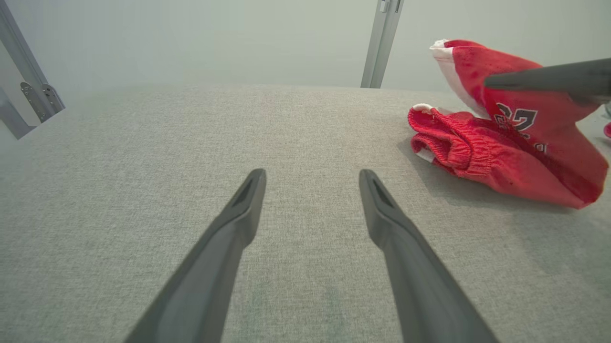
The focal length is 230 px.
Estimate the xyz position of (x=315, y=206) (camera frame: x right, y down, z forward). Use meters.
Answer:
(0.008, 0.034, 0.192)

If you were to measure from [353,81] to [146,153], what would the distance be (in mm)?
632

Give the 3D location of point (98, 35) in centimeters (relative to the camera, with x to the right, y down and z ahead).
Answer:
(-50.5, -31.7, 54.1)

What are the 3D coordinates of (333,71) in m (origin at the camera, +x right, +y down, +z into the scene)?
(0.082, -0.278, 0.691)

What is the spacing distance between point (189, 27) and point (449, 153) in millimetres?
636

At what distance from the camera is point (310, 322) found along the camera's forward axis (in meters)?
0.136

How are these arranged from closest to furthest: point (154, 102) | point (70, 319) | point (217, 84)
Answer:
1. point (70, 319)
2. point (154, 102)
3. point (217, 84)

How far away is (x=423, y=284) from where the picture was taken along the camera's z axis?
0.207 feet

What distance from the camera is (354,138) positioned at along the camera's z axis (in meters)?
0.268

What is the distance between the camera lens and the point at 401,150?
25.5 cm

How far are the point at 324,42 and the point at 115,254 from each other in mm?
645

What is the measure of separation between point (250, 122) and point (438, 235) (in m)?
0.223

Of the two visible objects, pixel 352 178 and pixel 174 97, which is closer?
pixel 352 178

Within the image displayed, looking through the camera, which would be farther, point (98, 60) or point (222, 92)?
point (98, 60)

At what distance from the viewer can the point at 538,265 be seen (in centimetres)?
16.8

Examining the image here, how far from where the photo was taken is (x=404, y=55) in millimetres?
677

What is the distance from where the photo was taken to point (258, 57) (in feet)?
2.085

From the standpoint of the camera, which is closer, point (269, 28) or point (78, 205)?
point (78, 205)

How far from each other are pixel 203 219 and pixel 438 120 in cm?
23.4

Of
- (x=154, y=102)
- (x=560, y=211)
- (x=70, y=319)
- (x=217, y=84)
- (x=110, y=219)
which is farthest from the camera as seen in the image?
(x=217, y=84)

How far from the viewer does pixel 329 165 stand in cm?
23.0

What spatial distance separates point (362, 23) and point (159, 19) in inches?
19.70

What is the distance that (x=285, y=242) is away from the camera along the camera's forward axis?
0.168m
